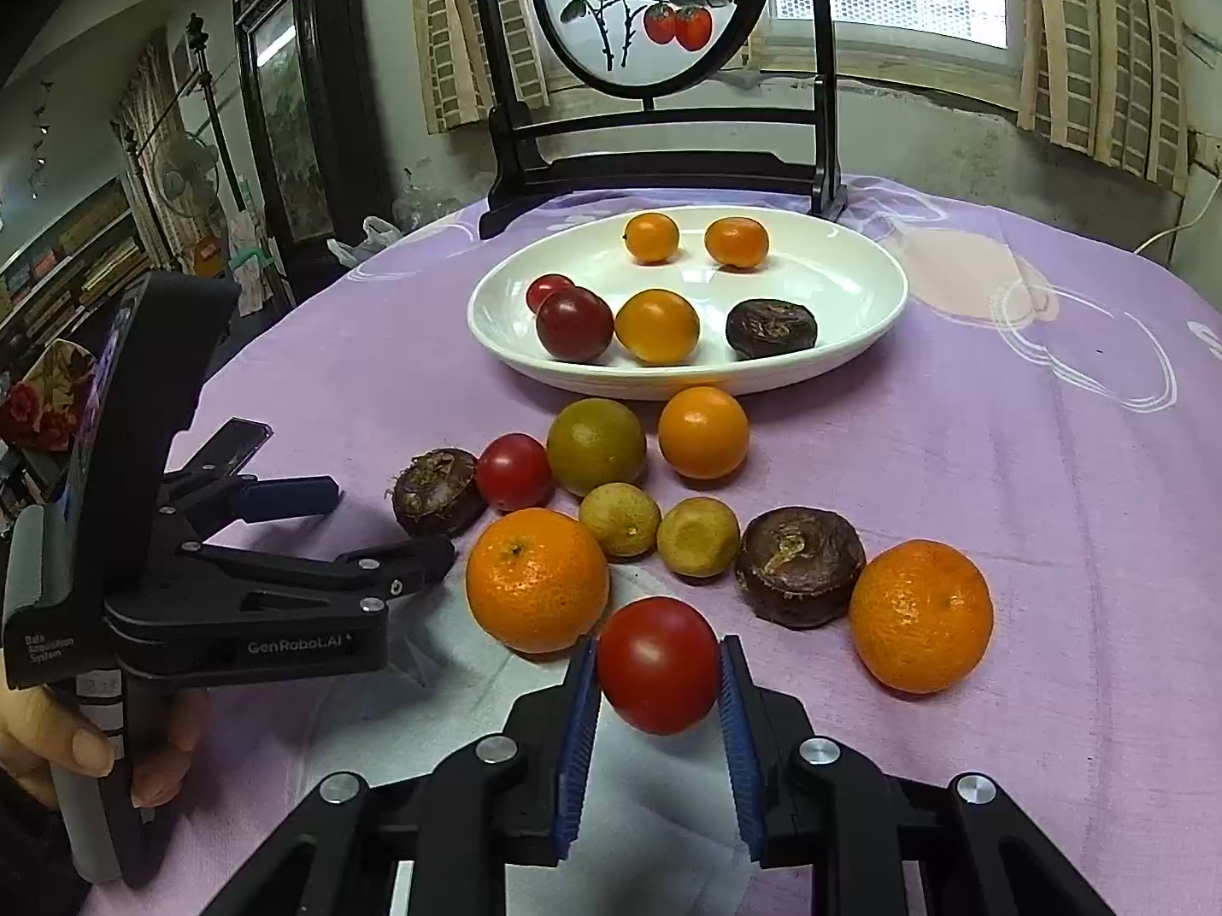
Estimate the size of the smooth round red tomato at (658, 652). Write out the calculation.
True span ≈ 3.1 cm
Opposite edges: (658, 596), (658, 735)
Apparent span = 735 - 596 = 139 px
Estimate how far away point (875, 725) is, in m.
0.135
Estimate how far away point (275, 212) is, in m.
1.220
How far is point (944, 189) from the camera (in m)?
0.767
